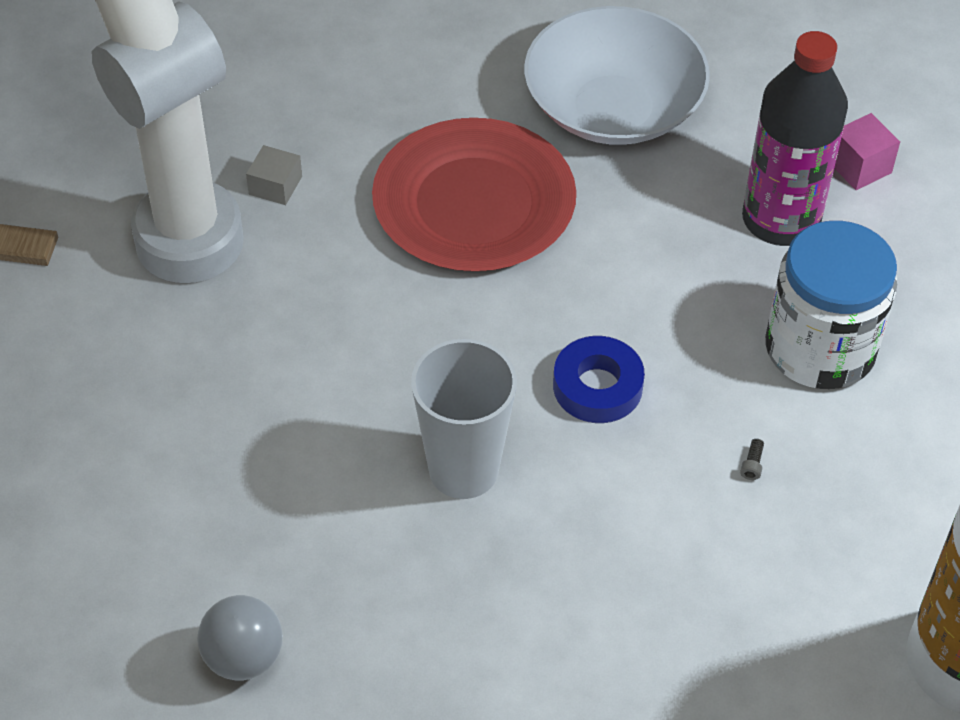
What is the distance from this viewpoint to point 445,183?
1.565 meters

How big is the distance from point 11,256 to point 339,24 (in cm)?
36.7

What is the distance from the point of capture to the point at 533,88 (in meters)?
1.584

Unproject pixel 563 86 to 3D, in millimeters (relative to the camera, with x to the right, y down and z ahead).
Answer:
(71, -232, 1627)

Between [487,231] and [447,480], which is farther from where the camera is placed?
[487,231]

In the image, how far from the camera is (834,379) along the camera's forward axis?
1433 mm

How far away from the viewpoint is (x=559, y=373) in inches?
56.40

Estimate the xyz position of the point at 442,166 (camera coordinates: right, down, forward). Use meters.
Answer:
(-0.031, -0.159, 1.576)

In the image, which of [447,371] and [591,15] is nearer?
[447,371]

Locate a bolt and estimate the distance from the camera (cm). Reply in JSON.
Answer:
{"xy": [753, 461], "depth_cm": 139.1}

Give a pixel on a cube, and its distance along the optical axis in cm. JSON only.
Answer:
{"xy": [866, 152], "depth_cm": 154.4}

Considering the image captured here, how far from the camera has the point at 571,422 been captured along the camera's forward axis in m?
1.429

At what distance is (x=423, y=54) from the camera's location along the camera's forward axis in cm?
165.9

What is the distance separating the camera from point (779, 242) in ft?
5.022

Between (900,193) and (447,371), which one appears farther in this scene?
(900,193)

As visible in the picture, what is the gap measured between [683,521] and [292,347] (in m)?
0.328

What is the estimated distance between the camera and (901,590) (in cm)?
134.6

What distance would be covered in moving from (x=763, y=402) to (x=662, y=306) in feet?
0.379

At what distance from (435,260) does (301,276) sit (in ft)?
0.350
